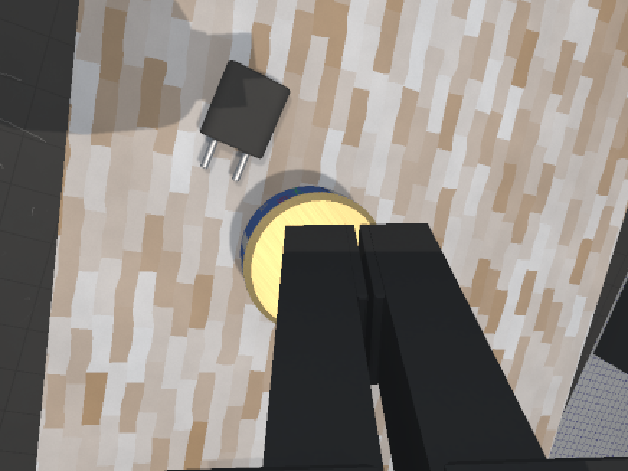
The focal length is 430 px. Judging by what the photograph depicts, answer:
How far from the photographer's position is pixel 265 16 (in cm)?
23.9

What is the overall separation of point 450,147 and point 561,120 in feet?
0.291

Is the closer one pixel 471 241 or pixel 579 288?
pixel 471 241

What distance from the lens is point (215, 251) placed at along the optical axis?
265mm

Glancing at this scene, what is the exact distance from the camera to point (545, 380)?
35.5 cm

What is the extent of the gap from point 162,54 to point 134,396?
0.208m

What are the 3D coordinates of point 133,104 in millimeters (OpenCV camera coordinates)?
(-99, -72, 235)

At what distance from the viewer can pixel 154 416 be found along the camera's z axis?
283 mm

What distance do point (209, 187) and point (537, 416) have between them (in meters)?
0.327

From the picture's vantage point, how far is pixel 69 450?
0.902 feet

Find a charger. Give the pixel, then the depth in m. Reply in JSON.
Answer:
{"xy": [244, 114], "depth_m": 0.233}

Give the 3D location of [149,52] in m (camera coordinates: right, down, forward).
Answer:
(-0.089, -0.099, 0.230)

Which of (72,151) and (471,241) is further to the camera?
(471,241)

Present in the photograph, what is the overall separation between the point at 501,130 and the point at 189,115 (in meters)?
0.206

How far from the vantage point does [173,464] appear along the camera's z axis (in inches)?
11.58

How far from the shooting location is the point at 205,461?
29.9cm

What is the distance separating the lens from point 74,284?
251 mm

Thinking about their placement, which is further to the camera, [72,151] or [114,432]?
[114,432]
